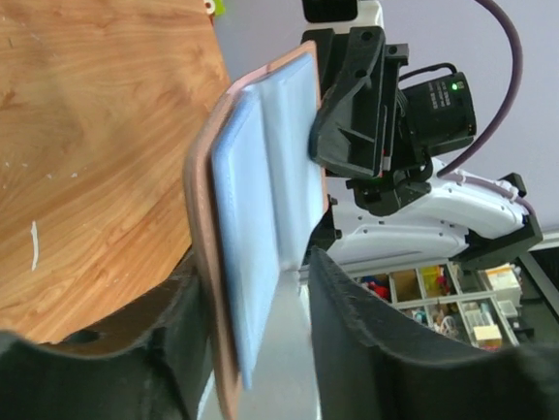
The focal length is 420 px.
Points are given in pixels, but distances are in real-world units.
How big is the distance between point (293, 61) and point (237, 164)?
8.8 centimetres

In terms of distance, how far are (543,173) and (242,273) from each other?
82.0cm

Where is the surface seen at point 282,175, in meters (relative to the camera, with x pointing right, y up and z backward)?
(0.001, 0.015, -0.174)

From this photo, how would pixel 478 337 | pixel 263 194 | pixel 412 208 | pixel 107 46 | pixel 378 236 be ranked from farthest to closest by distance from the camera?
1. pixel 478 337
2. pixel 378 236
3. pixel 412 208
4. pixel 107 46
5. pixel 263 194

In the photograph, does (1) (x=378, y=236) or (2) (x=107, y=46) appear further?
(1) (x=378, y=236)

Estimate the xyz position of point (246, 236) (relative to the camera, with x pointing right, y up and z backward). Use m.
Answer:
(-0.011, -0.008, -0.133)

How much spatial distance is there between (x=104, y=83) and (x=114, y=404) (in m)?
0.390

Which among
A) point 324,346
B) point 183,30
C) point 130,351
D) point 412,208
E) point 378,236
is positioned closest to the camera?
point 130,351

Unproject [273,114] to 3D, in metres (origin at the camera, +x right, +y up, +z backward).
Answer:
(-0.002, 0.037, -0.162)

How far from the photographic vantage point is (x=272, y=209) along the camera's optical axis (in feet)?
0.560

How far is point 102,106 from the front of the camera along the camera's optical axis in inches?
14.83

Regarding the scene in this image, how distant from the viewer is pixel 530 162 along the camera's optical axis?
770mm

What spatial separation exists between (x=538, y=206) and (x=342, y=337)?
85.9 cm

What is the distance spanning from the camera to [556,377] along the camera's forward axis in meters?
0.033

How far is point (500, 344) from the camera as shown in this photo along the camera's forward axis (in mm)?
4732

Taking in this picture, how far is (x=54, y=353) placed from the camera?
1.52 inches

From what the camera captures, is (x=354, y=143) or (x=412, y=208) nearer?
(x=354, y=143)

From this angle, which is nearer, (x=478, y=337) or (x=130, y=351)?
(x=130, y=351)

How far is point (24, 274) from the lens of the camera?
26.5cm

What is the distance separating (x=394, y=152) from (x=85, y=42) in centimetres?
29.9

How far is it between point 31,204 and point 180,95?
30.1 centimetres

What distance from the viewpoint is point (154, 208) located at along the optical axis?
1.409 ft

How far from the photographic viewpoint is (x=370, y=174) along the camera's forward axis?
0.268 metres
